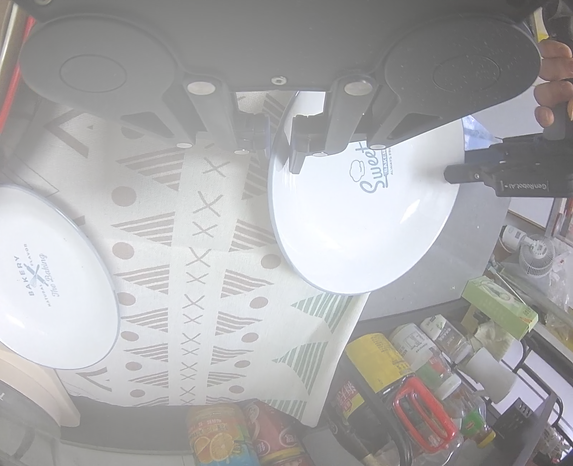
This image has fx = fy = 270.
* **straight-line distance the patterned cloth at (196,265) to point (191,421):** 22 cm
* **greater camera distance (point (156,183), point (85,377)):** point (85,377)
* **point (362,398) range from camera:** 23 cm
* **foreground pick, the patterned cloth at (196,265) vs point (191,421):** the patterned cloth at (196,265)
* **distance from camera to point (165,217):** 18 cm
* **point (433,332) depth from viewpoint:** 35 cm
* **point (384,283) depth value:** 20 cm
